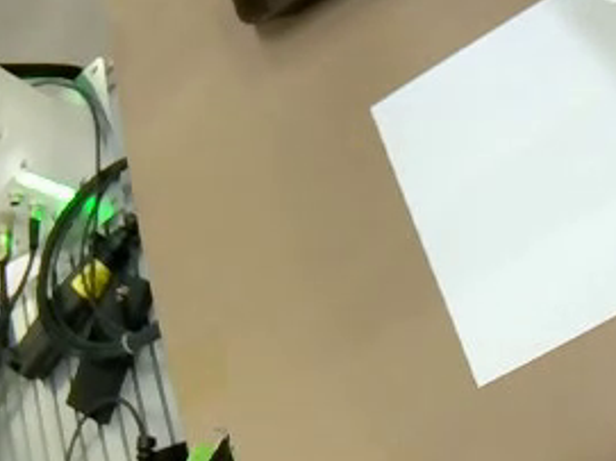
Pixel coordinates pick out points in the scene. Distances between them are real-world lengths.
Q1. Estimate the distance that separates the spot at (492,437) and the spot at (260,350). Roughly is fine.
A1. About 7 inches.

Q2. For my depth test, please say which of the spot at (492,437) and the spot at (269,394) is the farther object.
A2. The spot at (269,394).

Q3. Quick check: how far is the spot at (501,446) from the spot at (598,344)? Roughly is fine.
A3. About 3 inches.

